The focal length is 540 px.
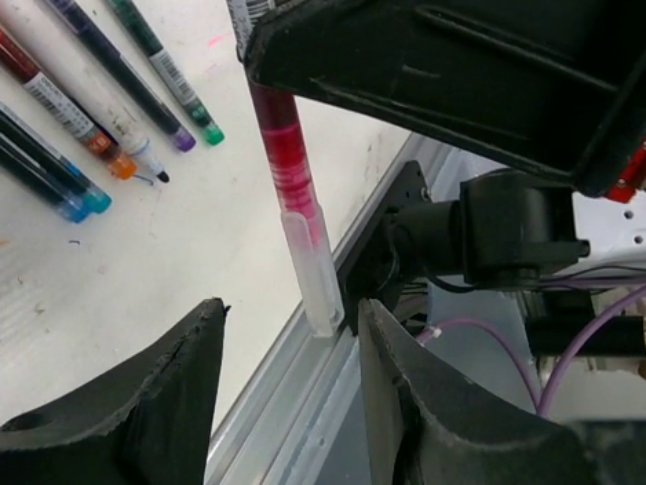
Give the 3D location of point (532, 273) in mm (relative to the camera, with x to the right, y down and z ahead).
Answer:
(147, 22, 375)

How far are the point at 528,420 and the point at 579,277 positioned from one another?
0.369 meters

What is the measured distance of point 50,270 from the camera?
21.8cm

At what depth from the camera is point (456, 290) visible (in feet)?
1.405

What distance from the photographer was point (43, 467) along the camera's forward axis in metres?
0.047

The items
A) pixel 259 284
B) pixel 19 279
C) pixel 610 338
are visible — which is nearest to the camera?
pixel 19 279

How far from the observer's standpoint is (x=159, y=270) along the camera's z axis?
26.6cm

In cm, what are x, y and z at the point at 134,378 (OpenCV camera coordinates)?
(-3.1, 2.3, 9.1)

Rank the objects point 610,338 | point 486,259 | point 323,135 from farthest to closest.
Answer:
point 610,338 > point 323,135 > point 486,259

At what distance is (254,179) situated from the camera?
333 millimetres

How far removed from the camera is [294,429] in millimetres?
342

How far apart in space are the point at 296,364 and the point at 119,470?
291 millimetres

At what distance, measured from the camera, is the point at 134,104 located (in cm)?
25.9

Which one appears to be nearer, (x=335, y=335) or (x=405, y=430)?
(x=405, y=430)

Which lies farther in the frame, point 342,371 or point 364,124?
point 364,124

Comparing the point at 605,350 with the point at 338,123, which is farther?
the point at 605,350

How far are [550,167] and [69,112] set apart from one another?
0.189 m

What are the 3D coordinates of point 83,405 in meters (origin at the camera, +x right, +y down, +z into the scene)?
(-0.035, 0.024, 0.079)

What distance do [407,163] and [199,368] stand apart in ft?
1.421

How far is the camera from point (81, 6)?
0.239m

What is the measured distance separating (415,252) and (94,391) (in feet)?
1.186

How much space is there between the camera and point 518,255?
36.8 cm
